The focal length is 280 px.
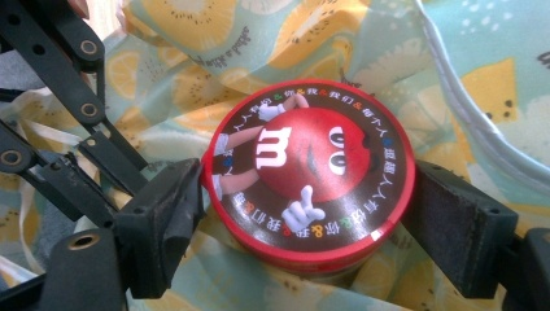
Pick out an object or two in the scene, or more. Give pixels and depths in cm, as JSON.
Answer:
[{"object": "candy tub", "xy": [309, 171], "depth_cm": 7.4}]

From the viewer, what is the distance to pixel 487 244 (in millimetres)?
61

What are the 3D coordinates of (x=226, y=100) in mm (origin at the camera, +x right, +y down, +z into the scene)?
(-27, -31, 160)

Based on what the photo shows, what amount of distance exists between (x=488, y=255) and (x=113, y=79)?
0.613 ft

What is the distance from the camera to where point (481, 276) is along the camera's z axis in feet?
0.209

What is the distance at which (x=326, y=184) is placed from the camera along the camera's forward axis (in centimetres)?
7.2

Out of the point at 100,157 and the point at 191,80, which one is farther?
the point at 191,80

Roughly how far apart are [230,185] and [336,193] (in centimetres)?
2.8

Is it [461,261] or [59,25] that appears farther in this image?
[59,25]

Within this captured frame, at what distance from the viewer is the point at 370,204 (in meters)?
0.070

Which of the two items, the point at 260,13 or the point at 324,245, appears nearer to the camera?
the point at 324,245

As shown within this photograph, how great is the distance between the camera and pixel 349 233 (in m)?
0.073

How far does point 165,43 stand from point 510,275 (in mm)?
173

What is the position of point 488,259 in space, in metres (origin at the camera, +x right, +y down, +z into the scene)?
(0.047, 0.023, 0.062)

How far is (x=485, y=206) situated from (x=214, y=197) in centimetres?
6.4

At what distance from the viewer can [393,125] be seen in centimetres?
7.9

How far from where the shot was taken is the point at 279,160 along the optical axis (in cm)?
7.6

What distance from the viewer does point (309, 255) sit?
0.064 m
